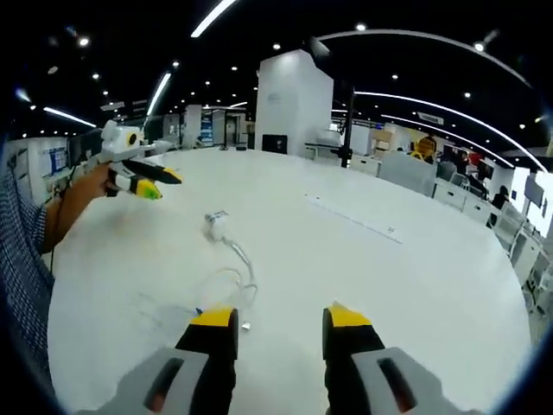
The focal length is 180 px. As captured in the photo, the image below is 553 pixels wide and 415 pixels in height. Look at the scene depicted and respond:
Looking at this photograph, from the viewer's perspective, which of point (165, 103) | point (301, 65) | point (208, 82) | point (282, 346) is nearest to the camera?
point (282, 346)

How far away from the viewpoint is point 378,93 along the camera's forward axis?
11.344ft

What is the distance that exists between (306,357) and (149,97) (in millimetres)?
6948

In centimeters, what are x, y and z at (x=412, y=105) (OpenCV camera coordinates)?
(383.7, -328.0, 345.2)

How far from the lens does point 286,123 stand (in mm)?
2683

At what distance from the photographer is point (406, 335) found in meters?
0.128

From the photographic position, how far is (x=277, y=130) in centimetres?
284.2

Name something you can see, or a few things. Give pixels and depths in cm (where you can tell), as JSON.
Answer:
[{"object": "cable", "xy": [246, 260]}, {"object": "adapter", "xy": [215, 226], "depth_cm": 26.1}]

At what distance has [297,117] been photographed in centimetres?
253.8

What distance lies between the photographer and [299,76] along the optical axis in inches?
86.92

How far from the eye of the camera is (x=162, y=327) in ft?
0.415

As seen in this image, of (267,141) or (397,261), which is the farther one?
(267,141)

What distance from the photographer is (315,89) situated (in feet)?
8.278

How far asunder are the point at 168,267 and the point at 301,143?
298.4 centimetres

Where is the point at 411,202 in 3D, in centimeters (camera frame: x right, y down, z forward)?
(48.8, -6.1, 54.7)

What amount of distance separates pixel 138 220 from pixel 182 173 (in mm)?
435

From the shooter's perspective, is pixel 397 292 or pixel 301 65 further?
pixel 301 65

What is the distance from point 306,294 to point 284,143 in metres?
2.887
